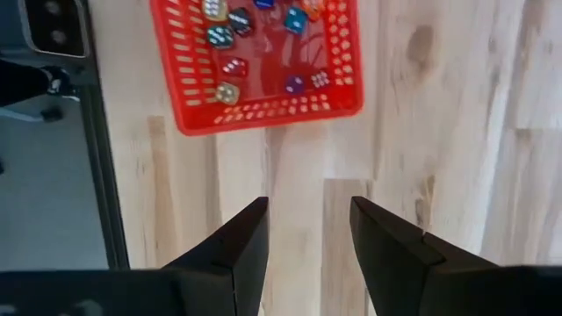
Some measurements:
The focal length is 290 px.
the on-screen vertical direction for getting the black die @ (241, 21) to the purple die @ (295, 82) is down
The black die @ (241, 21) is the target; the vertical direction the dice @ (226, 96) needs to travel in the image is up.
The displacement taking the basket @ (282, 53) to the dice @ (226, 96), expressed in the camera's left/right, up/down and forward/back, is 41 mm left, 31 mm down and 1 mm back.
